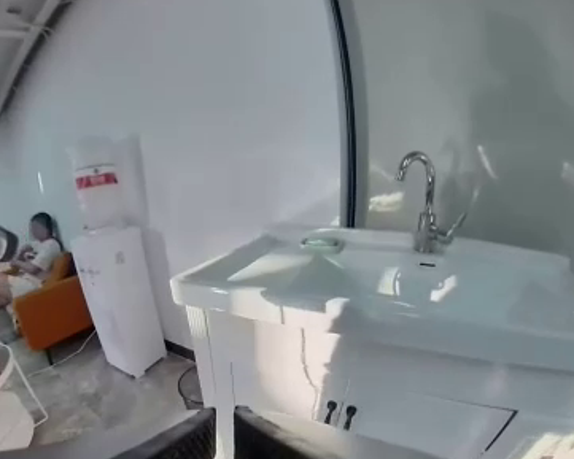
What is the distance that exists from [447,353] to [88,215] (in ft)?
4.600

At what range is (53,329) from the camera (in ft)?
3.295

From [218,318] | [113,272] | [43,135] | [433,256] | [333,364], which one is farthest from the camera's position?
[43,135]

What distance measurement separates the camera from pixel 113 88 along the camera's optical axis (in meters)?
1.078

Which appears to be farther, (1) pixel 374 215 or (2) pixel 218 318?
(1) pixel 374 215

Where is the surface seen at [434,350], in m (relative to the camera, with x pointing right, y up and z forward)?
(0.204, -0.147, 0.281)

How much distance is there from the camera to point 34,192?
1793 millimetres

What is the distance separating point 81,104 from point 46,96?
82.9 cm

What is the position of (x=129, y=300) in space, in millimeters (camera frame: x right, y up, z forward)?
(-812, -349, 1029)

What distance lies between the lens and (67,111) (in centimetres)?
130.0

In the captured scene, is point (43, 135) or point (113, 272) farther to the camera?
point (43, 135)

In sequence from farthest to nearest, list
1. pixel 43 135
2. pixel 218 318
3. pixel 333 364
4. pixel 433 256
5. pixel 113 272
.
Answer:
pixel 43 135
pixel 113 272
pixel 433 256
pixel 218 318
pixel 333 364

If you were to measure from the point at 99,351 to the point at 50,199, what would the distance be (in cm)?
157.6

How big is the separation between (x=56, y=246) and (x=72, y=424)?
1.669 m

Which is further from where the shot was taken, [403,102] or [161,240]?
[161,240]

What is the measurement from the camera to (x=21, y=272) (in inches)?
50.51

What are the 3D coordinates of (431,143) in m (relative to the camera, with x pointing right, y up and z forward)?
(0.483, 0.296, 0.785)

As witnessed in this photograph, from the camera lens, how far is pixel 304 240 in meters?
0.758

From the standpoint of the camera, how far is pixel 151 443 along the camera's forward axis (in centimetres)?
5.1

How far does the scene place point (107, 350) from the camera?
1.038 meters

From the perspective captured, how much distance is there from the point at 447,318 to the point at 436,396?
147 mm

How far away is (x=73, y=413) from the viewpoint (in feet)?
2.139

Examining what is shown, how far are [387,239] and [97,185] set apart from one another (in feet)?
4.071
